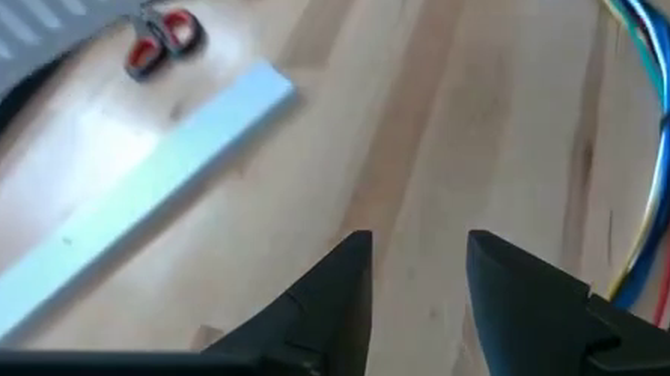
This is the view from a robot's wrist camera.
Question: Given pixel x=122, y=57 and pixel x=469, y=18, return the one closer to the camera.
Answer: pixel x=469, y=18

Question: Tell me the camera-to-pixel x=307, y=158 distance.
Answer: 29.2 centimeters

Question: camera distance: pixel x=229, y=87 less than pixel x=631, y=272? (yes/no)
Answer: no

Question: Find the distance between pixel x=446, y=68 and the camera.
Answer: 28.9 centimeters

